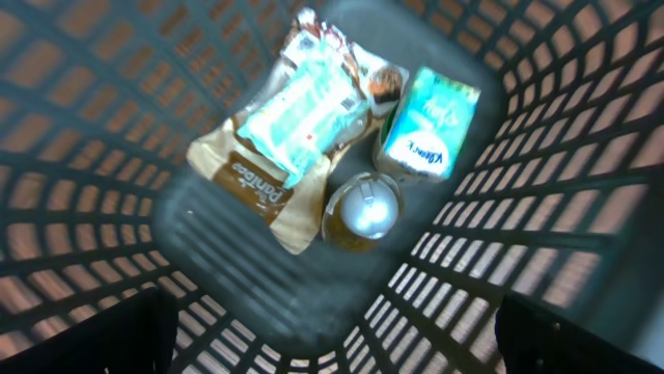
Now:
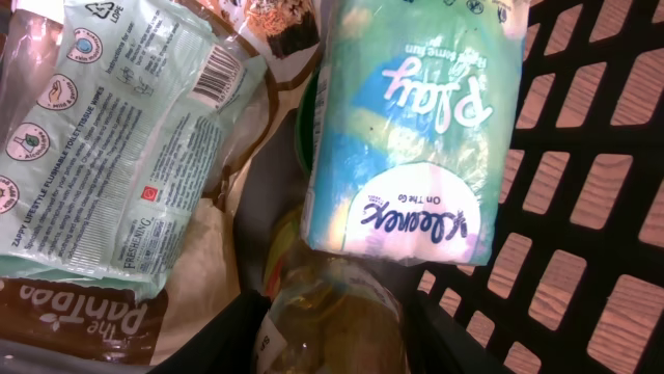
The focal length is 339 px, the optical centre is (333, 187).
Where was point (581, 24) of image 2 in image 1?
[524, 119]
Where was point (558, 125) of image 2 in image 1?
[502, 158]
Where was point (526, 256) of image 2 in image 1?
[473, 208]
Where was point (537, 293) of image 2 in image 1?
[472, 218]
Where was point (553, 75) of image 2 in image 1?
[508, 139]
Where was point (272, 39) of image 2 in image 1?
[376, 95]
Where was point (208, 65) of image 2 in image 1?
[348, 96]
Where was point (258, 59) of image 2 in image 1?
[367, 101]
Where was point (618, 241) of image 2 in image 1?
[505, 190]
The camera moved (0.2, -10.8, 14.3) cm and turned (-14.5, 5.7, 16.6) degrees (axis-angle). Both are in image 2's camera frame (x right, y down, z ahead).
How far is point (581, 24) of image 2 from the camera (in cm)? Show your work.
Same point in image 1: (524, 119)
Lens distortion: small
Corrected for the turn = (524, 119) rotated by (14.5, -5.7, -16.6) degrees = (459, -22)
Shift in x = 459 - 581 = -122 px
Pixels from centre = 459 - 333 = 126 px
Depth = (focal length * move right - pixels from centre * move ahead) / shift = (339 * 0.2 - 126 * 14.3) / (-122) = (67.8 - 1801.8) / (-122) = -1734 / (-122) = 14.2 cm
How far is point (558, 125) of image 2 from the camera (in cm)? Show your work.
Same point in image 1: (502, 158)
Lens distortion: small
Corrected for the turn = (502, 158) rotated by (14.5, -5.7, -16.6) degrees = (444, 27)
Shift in x = 444 - 558 = -114 px
Pixels from centre = 444 - 333 = 111 px
Depth = (focal length * move right - pixels from centre * move ahead) / shift = (339 * 0.2 - 111 * 14.3) / (-114) = (67.8 - 1587.3) / (-114) = -1519.5 / (-114) = 13.3 cm
